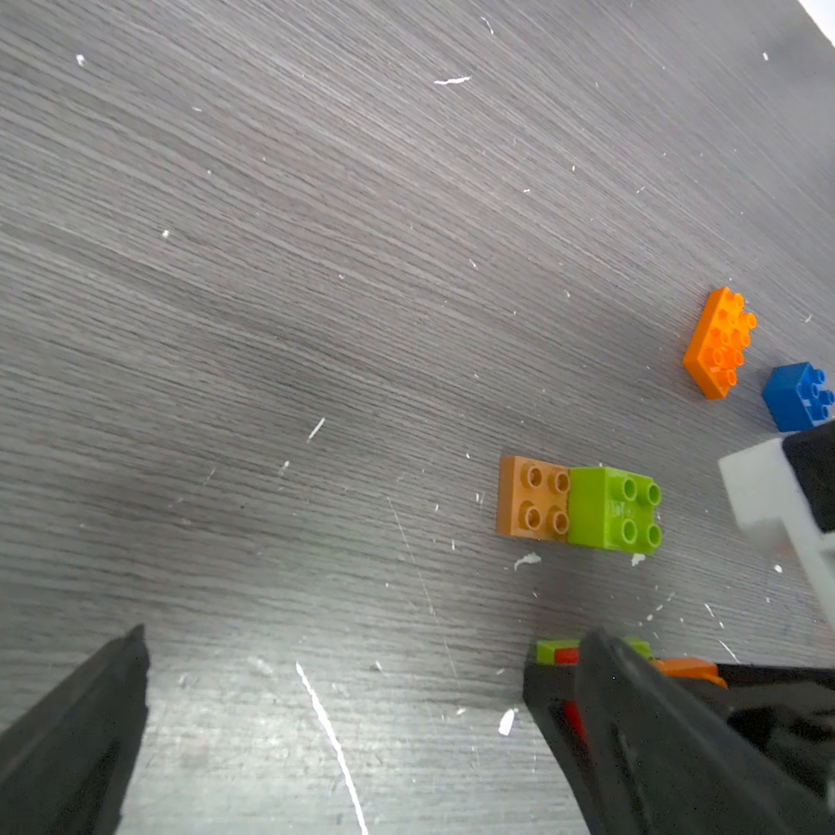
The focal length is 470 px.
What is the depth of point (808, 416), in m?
0.305
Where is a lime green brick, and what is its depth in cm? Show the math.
Location: (614, 499)
Endpoints: (568, 506), (655, 512)
Size in the image = sqrt((655 - 568)^2 + (512 - 506)^2) = 87 px
Actual size: about 3.7 cm
Distance from the camera = focal length * actual size / size in the image = 470 * 3.7 / 87 = 20.0 cm
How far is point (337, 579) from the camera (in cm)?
16.8
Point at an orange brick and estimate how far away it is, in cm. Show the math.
Location: (712, 360)
Endpoints: (694, 333), (742, 352)
Size in the image = sqrt((742 - 694)^2 + (352 - 333)^2) = 52 px
Actual size: about 3.3 cm
Distance from the camera = focal length * actual size / size in the image = 470 * 3.3 / 52 = 29.8 cm
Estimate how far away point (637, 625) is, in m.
0.234
